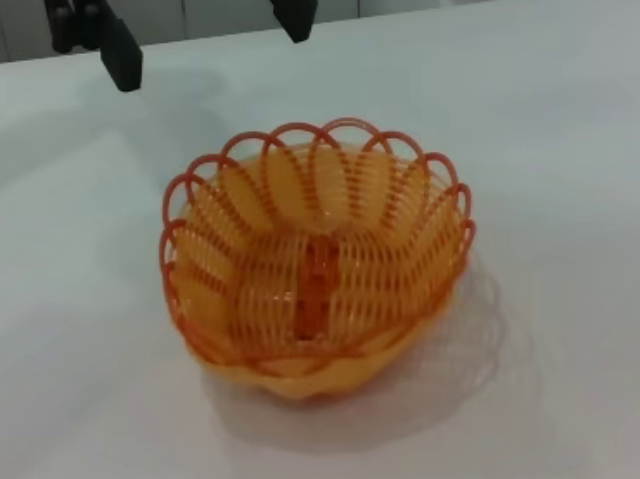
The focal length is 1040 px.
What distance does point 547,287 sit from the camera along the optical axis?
17.52 inches

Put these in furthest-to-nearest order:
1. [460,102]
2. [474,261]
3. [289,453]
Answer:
[460,102] → [474,261] → [289,453]

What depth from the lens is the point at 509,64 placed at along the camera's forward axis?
0.63m

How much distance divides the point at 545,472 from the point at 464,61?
33.5cm

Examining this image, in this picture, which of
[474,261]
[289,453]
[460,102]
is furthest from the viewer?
[460,102]

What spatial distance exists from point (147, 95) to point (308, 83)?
0.09m

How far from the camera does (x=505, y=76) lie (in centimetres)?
61.9

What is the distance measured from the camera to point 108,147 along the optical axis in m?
0.55

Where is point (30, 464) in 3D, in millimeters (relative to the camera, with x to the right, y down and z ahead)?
(-100, 77, 362)

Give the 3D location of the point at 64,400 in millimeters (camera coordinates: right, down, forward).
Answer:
(-95, 60, 389)

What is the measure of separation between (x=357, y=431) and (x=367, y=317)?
6.1 cm

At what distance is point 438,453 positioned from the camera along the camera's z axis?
36.7 cm

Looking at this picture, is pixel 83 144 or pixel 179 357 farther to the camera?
pixel 83 144

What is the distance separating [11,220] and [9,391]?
12.3 centimetres

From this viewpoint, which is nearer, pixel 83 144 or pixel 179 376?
pixel 179 376

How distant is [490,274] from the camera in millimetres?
453

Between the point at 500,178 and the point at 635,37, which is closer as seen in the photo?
the point at 500,178

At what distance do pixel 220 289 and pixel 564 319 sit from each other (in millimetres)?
140

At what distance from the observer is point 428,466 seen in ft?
1.19

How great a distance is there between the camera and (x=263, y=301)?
0.43 metres

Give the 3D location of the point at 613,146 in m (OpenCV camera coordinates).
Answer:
(0.150, -0.048, 0.547)

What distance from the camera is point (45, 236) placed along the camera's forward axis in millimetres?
480

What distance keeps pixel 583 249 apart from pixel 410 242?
0.08 meters
